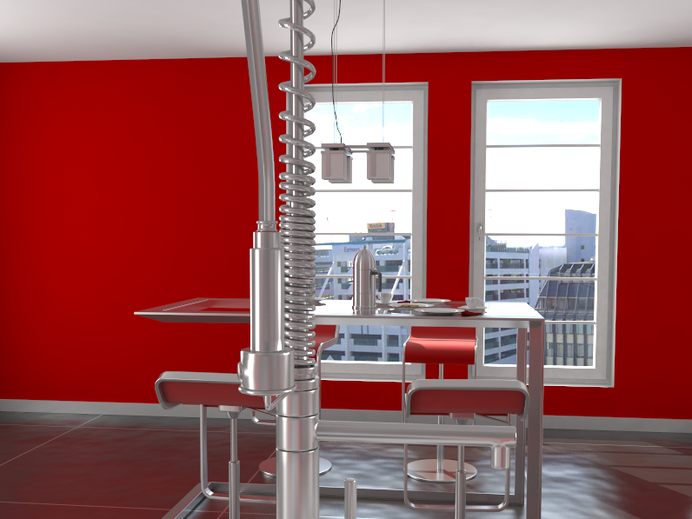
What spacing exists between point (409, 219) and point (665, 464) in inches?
92.0

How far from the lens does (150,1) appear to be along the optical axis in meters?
4.29

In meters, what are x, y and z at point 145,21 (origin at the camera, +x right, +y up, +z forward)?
(-1.19, 1.41, 4.67)

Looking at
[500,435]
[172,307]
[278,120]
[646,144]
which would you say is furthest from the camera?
[278,120]

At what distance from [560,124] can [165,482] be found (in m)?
3.49

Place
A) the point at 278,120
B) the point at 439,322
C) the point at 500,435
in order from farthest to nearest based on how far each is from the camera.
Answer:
the point at 278,120 → the point at 439,322 → the point at 500,435

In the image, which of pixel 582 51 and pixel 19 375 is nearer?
pixel 582 51

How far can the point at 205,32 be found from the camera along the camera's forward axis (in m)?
4.91

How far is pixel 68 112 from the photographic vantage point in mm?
5745

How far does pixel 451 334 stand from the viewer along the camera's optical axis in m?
4.45

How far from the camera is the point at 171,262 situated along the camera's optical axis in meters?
5.67

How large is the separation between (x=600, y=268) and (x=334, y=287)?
1.89 metres

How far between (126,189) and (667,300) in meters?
3.90

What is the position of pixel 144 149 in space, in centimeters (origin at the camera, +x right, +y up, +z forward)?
(-146, 80, 567)

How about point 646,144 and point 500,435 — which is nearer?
point 500,435

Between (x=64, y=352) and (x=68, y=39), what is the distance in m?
2.25

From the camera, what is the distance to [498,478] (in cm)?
418

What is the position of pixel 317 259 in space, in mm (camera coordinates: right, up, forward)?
(-206, -1, 5641)

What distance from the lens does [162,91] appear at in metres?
5.64

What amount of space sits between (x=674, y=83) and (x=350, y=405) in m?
3.13

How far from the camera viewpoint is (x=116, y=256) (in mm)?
5724

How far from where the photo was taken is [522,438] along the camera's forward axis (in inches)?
148

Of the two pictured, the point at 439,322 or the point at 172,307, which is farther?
the point at 172,307
